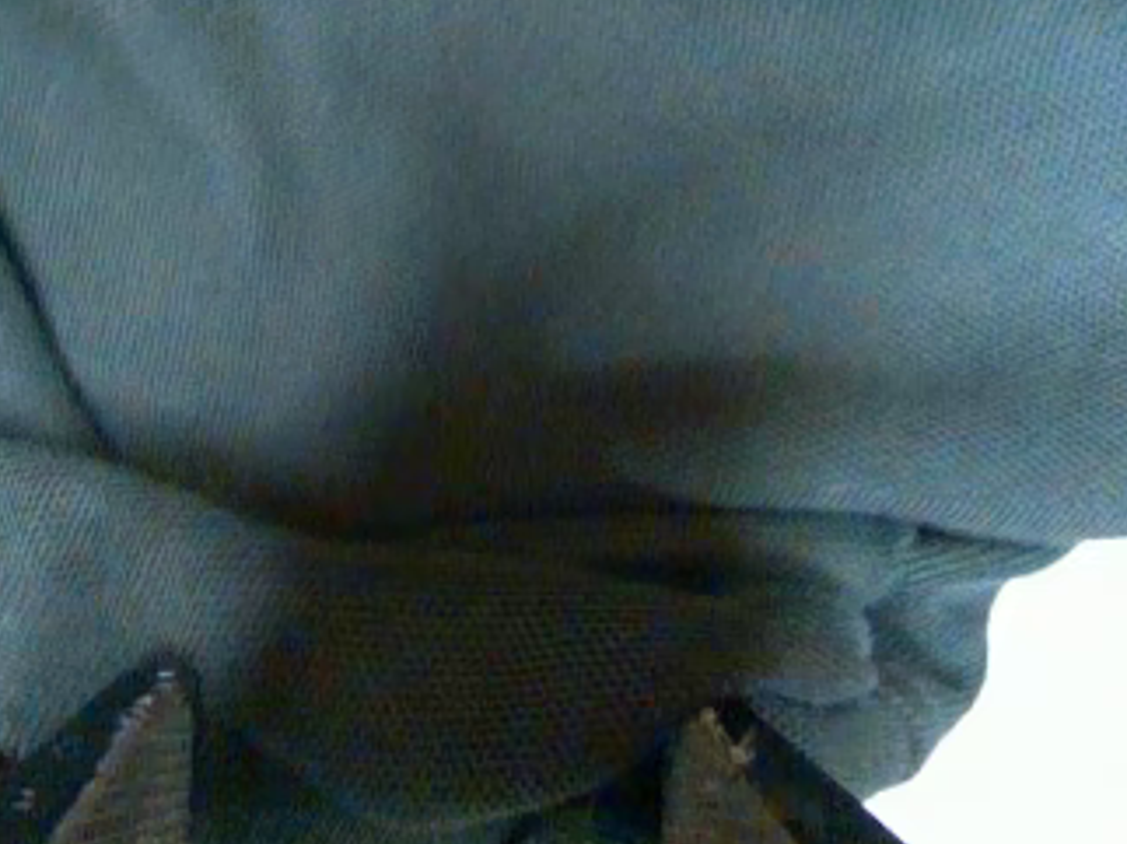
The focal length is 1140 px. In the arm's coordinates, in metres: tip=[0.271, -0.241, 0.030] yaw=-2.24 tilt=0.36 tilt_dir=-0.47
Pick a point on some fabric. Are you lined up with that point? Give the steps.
Fabric: at (418, 204)
Going straight down, the gripper lands at: (432, 698)
Error right in the picture ≈ -0.002 m
Error up in the picture ≈ 0.044 m
Picture right, in the arm's axes = (cos(yaw), sin(yaw)) = (cos(-2.24), sin(-2.24)) = (-0.620, -0.784)
Picture up, in the arm's axes = (-sin(yaw), cos(yaw)) = (0.784, -0.620)
Move = error right × picture right + error up × picture up = -0.002 × (-0.620, -0.784) + 0.044 × (0.784, -0.620) = (0.036, -0.026) m
Goal = tip + move = (0.271, -0.241) + (0.036, -0.026) = (0.307, -0.267) m
Distance to move = √(0.036² + (-0.026)²) = 0.044 m
Lined up (within 0.02 m)? 0.044 ≥ 0.02, so no
